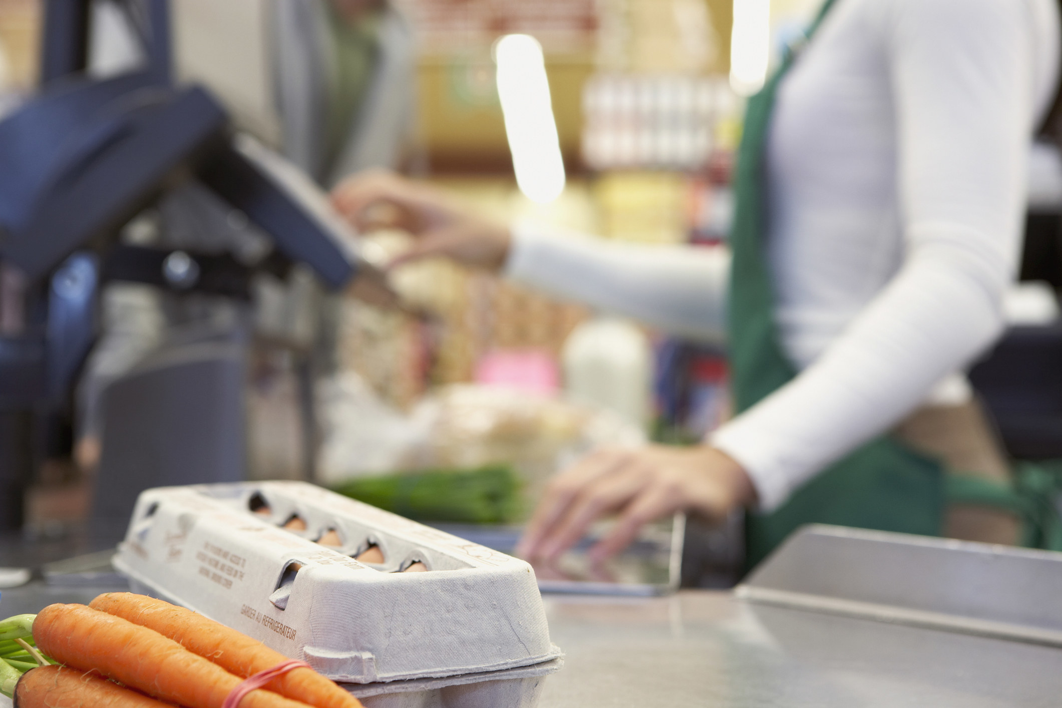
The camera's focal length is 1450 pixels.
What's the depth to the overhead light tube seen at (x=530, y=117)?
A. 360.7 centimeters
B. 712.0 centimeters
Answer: A.
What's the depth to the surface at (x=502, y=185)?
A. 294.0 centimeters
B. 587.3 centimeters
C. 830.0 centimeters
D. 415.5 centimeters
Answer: D.
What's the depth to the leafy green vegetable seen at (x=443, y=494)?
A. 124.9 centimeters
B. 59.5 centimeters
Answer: A.
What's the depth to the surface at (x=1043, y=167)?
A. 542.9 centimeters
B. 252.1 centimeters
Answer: B.
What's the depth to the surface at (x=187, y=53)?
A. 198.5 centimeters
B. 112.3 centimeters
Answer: B.
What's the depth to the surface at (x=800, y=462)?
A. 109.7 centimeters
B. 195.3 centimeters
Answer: A.
